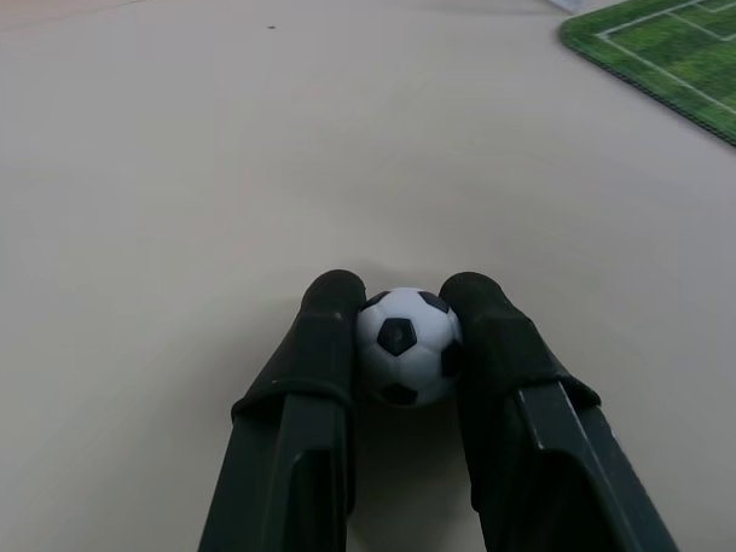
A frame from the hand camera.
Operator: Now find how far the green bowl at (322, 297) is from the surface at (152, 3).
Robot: No green bowl visible
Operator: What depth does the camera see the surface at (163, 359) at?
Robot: 9.6 centimetres
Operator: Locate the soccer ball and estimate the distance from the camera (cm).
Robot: (404, 343), 7.6 centimetres
